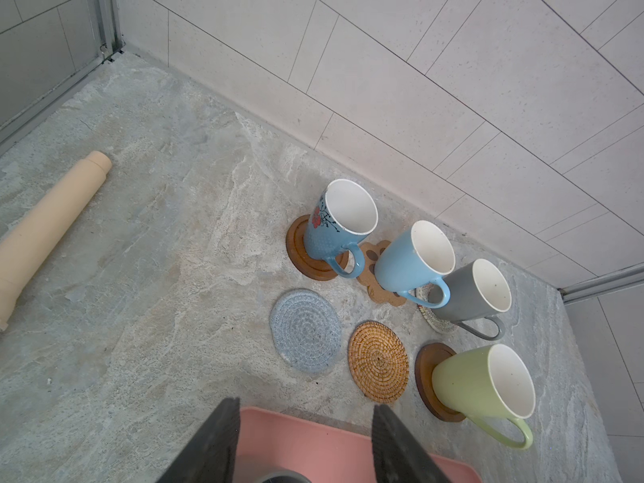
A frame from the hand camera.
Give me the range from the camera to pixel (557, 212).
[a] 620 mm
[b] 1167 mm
a
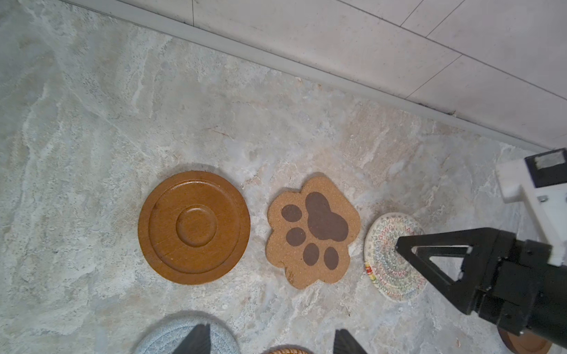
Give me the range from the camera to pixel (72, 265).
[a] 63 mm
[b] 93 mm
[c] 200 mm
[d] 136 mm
c
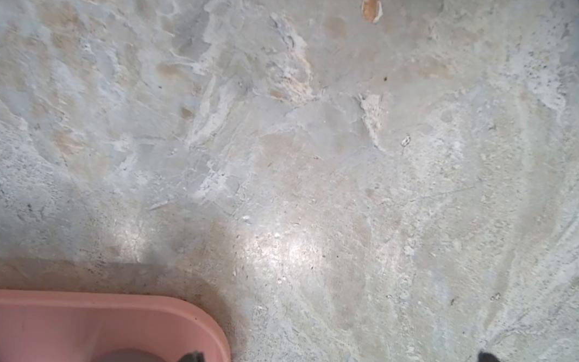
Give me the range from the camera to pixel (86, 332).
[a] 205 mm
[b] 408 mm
a
